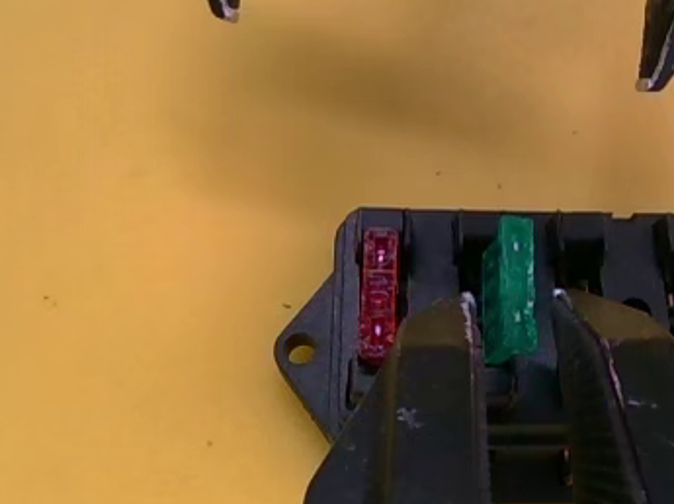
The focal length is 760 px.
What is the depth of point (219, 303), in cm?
13.5
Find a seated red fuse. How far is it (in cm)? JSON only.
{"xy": [379, 260], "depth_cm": 12.4}
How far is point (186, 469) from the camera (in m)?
0.123
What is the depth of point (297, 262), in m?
0.140
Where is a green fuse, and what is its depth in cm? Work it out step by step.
Pixel: (510, 331)
Edge pixels: (505, 215), (510, 358)
Apparent size = √((510 - 505)² + (358 - 215)²) = 143 px
Actual size ≈ 2.3 cm
Distance = focal length · actual size / apparent size = 760 · 2.3 / 143 = 12.2 cm
